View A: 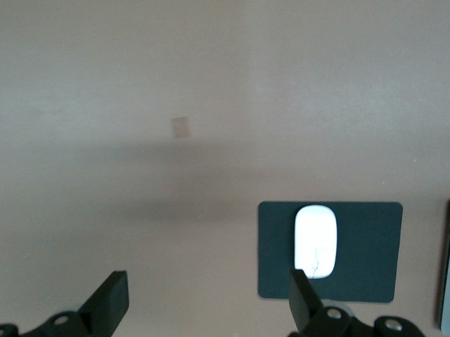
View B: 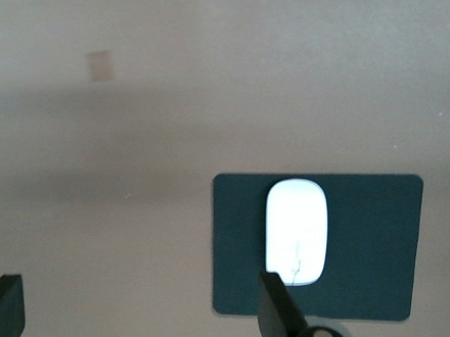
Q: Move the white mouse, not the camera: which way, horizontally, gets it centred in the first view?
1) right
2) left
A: 2
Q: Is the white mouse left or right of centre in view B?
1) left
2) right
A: 2
